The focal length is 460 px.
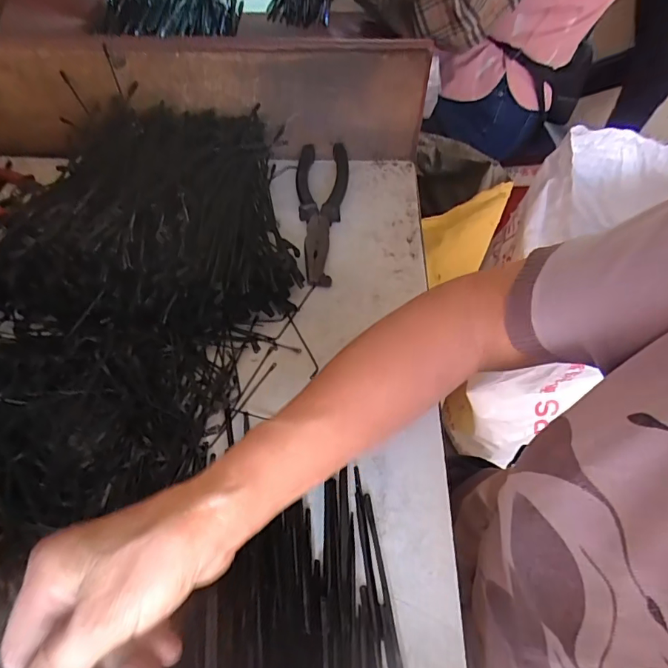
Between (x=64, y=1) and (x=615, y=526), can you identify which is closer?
(x=615, y=526)

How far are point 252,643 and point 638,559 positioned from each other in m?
0.194

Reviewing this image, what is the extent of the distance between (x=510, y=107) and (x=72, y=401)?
31.46 inches

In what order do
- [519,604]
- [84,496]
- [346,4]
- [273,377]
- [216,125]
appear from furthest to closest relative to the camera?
[346,4], [216,125], [273,377], [84,496], [519,604]

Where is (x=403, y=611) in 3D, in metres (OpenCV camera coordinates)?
(0.041, 0.161, 0.268)

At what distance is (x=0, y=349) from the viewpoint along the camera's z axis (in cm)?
36.8

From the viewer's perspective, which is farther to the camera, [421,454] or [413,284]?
[413,284]

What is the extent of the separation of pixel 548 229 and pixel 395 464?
1.806 ft

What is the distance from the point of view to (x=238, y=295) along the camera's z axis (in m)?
0.368

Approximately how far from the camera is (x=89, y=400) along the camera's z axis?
0.329 metres

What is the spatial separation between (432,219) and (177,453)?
18.40 inches

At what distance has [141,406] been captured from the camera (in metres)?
0.325

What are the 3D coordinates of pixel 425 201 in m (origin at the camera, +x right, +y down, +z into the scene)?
(0.158, -0.228, 0.797)

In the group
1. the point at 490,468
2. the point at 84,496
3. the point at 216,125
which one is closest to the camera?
the point at 84,496

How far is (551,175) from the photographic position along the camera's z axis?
0.741 metres

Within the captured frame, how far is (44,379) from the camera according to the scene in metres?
0.334

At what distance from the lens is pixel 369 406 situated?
0.263m

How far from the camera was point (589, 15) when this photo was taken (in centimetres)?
70.9

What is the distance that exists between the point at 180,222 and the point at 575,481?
1.031 feet

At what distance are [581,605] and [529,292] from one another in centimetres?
15.3

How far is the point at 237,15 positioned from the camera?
28.69 inches

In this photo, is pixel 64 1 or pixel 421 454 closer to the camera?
pixel 421 454

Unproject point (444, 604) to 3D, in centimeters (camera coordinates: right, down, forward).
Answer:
(6.5, 15.8, 26.9)
